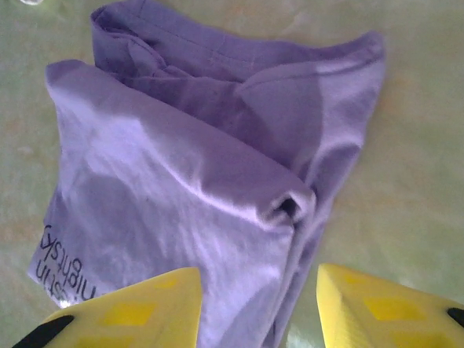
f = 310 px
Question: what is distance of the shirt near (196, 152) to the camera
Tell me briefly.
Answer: The camera is separated from the shirt by 140 millimeters.

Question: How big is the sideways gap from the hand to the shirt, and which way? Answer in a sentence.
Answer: The lateral shift required before the jaws line up with the shirt is 28 millimeters left.

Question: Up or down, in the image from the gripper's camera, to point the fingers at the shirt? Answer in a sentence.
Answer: In my own camera frame, to point at the shirt I have to go up.

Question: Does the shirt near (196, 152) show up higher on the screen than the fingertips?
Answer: Yes.

